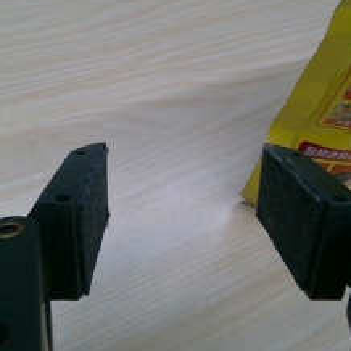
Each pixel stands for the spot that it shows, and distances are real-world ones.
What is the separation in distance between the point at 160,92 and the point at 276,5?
17.4 centimetres

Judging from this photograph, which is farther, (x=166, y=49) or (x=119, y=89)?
(x=166, y=49)

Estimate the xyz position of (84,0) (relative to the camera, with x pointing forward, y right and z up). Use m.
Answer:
(0.281, -0.075, 0.143)

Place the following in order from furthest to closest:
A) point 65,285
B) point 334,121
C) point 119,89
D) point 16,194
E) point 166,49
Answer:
1. point 166,49
2. point 119,89
3. point 16,194
4. point 334,121
5. point 65,285

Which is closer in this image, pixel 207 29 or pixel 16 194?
pixel 16 194

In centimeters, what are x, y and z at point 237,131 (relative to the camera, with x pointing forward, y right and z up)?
(21.6, 3.8, 2.7)

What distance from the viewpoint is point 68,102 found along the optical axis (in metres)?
0.209

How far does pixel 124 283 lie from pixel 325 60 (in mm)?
115

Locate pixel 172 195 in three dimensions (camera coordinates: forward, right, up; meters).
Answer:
(0.181, -0.001, -0.010)

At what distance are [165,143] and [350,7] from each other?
12.0 cm

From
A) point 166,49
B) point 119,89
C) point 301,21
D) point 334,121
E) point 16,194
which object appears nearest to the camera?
point 334,121

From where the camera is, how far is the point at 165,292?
15.0cm

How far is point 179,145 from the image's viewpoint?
7.94 inches

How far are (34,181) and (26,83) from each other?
7.7 centimetres

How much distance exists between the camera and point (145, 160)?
192 mm

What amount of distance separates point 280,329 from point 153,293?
0.056 m

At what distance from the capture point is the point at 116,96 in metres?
0.219

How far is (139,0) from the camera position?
29.3 centimetres

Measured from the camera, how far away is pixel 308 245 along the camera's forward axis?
83 millimetres

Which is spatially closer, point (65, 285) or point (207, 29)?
point (65, 285)

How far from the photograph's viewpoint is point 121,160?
7.45 inches

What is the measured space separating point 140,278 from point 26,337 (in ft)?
0.351

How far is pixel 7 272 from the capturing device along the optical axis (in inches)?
2.33
